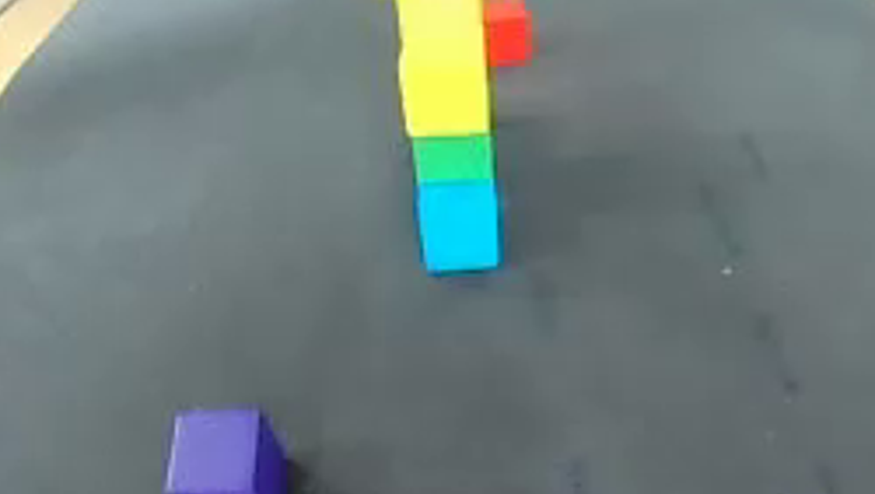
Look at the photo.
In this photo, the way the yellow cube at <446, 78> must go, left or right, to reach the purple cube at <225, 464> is left.
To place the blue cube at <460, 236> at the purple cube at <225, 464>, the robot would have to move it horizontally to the left in the image.
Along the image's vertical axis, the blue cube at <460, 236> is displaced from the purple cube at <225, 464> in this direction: up.
